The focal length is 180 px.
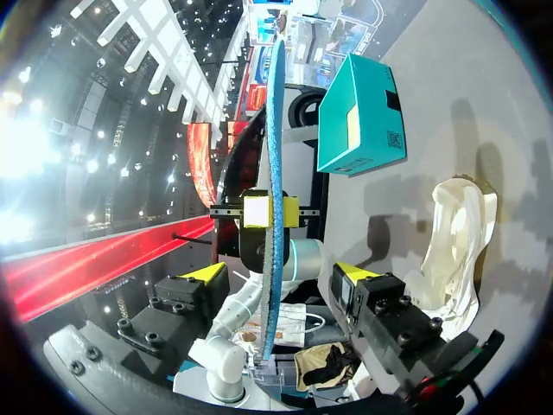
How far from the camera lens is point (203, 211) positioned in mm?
6840

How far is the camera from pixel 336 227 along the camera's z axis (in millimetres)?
830

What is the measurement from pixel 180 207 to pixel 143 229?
6.396 ft

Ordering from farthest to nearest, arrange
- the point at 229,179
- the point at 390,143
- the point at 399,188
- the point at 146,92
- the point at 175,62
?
the point at 175,62 → the point at 146,92 → the point at 229,179 → the point at 399,188 → the point at 390,143

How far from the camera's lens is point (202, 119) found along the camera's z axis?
652.6 centimetres

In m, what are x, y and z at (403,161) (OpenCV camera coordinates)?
(0.307, -0.095, 0.379)

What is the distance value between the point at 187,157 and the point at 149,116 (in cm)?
247.4

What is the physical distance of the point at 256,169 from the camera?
2.768m

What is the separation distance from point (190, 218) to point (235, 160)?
5.121 meters

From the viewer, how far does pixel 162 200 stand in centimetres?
570.9

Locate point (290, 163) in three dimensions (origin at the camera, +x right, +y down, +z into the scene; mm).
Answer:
(150, -527, 2692)

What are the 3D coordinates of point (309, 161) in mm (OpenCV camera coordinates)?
(446, -583, 2751)

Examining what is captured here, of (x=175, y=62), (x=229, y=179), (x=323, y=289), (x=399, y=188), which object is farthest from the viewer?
(x=175, y=62)

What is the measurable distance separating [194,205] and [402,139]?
731.2cm

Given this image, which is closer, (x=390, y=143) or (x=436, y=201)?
(x=436, y=201)

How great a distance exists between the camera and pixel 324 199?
107.91 inches

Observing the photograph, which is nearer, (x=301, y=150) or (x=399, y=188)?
(x=399, y=188)

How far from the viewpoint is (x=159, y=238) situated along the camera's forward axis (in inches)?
216.24

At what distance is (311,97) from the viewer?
2633 mm

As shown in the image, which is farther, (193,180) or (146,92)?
(193,180)

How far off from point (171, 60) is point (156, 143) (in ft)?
10.379

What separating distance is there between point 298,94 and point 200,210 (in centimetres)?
576.2

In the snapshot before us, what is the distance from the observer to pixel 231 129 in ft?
21.964
